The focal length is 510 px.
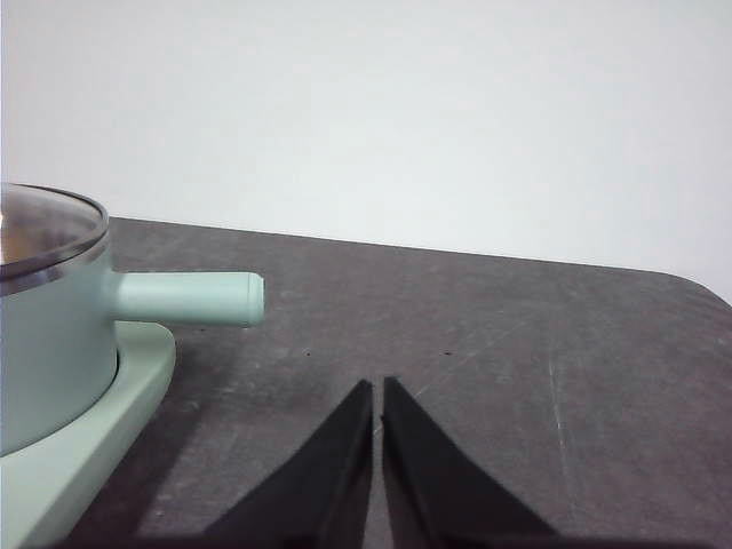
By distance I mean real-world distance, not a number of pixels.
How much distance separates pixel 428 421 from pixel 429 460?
0.015 meters

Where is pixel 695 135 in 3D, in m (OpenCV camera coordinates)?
(0.420, -0.180, 0.679)

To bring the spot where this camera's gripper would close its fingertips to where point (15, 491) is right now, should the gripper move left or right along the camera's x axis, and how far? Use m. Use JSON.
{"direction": "left", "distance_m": 0.157}

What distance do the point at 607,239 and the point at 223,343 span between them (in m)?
0.556

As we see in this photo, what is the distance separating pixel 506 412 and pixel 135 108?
2.009 feet

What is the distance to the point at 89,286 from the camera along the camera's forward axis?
261 mm

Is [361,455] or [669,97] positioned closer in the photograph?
[361,455]

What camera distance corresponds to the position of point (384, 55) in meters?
0.659

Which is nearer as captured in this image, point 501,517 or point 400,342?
point 501,517

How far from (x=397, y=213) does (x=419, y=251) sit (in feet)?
0.206

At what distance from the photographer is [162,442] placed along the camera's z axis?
0.338 m

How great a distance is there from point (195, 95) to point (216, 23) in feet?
0.311

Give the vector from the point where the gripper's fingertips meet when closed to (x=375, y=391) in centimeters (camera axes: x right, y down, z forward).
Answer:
(0.0, 6.6, 28.9)

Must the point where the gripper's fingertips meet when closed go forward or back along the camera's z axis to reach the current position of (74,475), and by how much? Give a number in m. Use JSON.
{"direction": "forward", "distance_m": 0.112}

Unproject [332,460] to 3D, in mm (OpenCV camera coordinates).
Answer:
(-7, 31, 84)

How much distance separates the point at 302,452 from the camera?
88mm

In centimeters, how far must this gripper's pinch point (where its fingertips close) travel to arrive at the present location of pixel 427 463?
4.1

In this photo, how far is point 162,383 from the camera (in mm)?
325

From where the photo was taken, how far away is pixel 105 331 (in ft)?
0.931

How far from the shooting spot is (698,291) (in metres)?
0.702

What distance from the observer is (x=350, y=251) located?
2.345 feet

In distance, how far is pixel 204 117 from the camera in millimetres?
698

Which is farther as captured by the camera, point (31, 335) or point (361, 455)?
point (31, 335)

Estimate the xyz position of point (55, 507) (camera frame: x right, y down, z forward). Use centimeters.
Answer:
(-13.7, 10.1, 22.1)

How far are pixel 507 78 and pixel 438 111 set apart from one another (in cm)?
9.5

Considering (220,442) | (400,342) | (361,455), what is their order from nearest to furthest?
(361,455) → (220,442) → (400,342)

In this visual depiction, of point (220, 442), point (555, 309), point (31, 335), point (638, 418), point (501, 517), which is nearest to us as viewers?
point (501, 517)
